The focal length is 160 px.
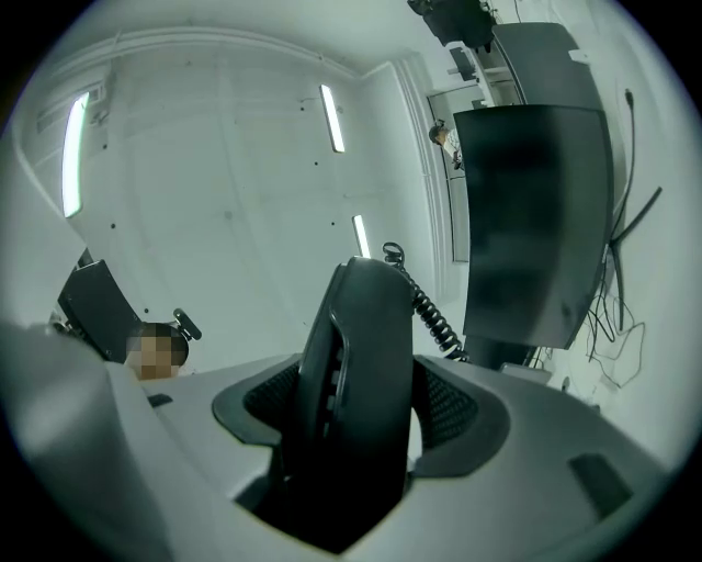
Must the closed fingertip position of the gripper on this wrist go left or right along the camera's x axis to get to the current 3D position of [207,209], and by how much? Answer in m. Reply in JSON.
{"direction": "left", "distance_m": 1.723}

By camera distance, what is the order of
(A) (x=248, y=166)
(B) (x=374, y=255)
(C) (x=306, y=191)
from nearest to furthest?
(A) (x=248, y=166)
(C) (x=306, y=191)
(B) (x=374, y=255)

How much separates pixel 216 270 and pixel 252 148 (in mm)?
1687

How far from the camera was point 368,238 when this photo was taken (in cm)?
346.3

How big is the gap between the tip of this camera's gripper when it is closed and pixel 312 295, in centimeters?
274.0

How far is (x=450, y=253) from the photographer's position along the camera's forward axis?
131.07 inches

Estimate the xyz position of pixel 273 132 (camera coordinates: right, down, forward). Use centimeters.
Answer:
(-118.0, -214.1, 182.4)

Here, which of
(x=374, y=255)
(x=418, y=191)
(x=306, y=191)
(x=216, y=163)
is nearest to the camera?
(x=216, y=163)

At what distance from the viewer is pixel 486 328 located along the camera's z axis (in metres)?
0.42

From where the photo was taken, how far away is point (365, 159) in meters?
2.96

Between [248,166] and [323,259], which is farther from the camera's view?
[323,259]

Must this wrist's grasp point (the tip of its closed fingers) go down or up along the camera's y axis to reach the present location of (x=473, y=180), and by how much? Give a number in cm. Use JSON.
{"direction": "up", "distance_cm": 27.3}

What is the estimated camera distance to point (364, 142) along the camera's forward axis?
2872 millimetres

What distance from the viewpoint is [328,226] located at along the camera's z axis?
2801 millimetres

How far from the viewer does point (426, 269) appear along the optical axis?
355.2 cm

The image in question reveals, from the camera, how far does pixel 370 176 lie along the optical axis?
304.4cm

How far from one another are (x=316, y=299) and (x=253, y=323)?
3.555 ft

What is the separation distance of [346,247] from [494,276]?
113.99 inches

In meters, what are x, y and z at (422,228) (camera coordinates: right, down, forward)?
(1.401, -1.003, 3.166)

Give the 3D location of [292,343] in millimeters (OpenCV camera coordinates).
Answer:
(-1022, 1077, 2549)

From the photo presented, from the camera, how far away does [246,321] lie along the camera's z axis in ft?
6.61

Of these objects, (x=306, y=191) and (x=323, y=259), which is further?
(x=323, y=259)

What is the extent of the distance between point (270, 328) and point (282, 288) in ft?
2.12

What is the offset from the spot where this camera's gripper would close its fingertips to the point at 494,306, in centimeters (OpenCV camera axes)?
(40.2, 2.8, 27.6)

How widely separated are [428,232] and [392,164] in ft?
5.05

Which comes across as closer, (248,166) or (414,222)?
(248,166)

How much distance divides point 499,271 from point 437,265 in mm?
3216
